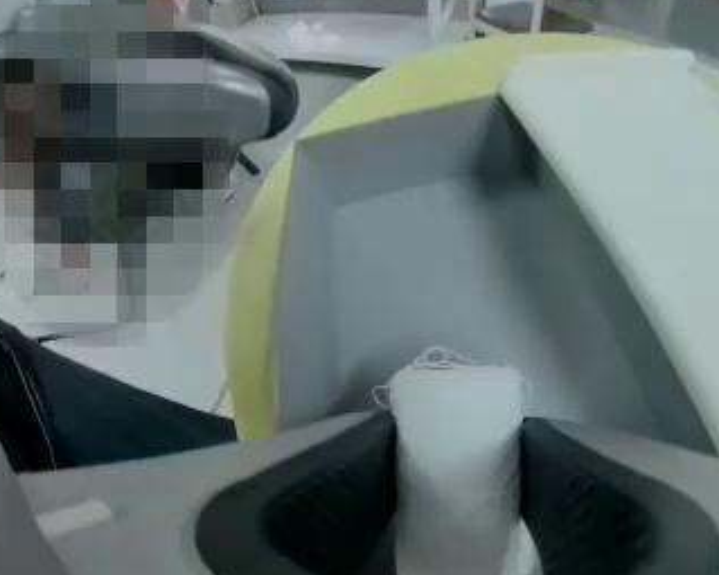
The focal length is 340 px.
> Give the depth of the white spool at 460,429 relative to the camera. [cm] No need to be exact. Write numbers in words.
eight centimetres
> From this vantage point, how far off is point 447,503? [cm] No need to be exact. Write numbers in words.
eight centimetres
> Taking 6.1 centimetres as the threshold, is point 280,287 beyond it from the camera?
yes
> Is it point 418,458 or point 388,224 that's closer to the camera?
point 418,458
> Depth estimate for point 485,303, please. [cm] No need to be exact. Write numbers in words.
seventeen centimetres
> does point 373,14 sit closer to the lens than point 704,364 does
no
